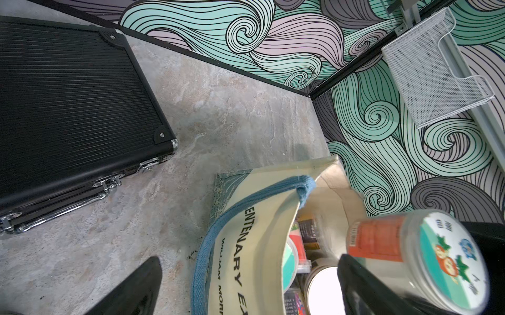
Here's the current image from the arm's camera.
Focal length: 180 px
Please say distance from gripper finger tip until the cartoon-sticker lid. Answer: 20.0cm
